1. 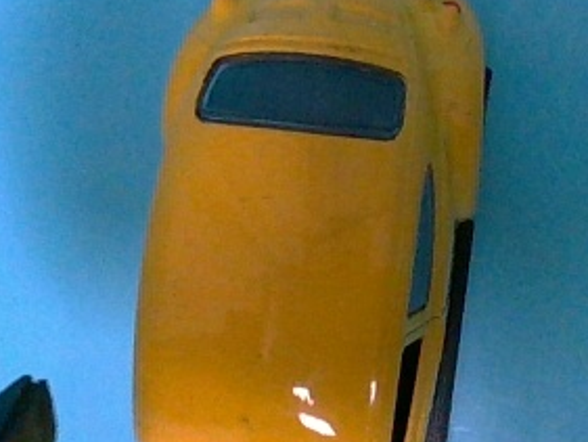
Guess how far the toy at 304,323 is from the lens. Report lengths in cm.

9.4

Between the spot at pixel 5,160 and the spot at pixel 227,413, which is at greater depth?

spot at pixel 5,160

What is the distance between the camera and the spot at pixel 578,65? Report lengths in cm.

12.7

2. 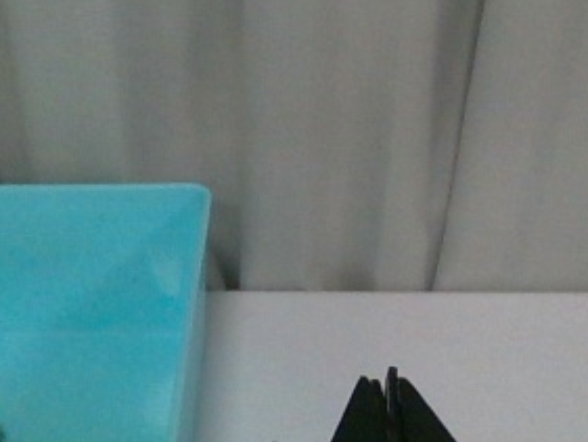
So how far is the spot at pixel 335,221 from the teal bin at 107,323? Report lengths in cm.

15.0

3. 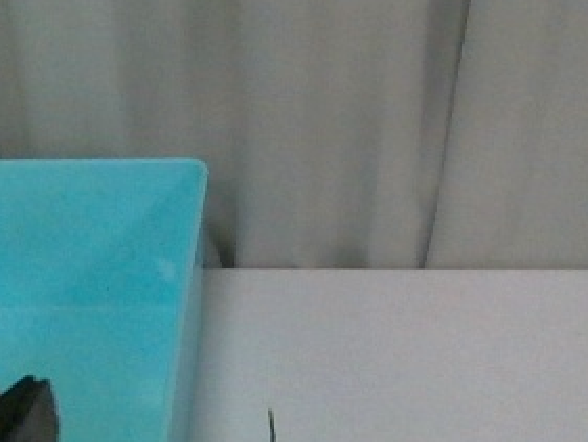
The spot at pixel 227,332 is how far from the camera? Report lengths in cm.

50.2

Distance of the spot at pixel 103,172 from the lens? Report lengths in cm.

46.3

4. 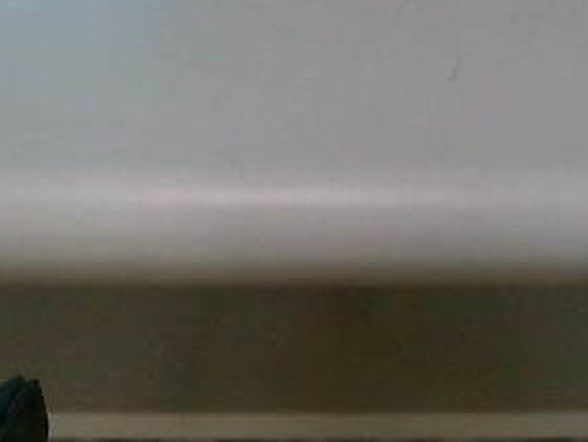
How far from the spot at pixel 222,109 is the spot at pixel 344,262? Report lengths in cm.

6.6

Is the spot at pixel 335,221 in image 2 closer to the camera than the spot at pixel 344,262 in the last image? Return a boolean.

False

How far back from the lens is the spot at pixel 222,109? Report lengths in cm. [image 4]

24.9

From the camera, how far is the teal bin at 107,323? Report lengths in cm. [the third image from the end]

49.9

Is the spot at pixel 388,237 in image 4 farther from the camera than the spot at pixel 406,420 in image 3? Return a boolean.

False

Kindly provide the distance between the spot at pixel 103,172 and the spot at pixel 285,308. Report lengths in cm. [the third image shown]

14.1

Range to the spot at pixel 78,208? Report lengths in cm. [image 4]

21.0

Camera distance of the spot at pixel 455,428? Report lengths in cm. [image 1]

13.6

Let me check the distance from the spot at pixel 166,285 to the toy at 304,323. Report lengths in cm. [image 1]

1.7

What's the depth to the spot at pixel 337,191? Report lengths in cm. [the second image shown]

49.5

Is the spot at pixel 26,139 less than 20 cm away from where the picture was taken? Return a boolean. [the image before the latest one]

False

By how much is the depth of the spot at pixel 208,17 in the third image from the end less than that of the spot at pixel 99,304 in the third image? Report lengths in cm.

7.3

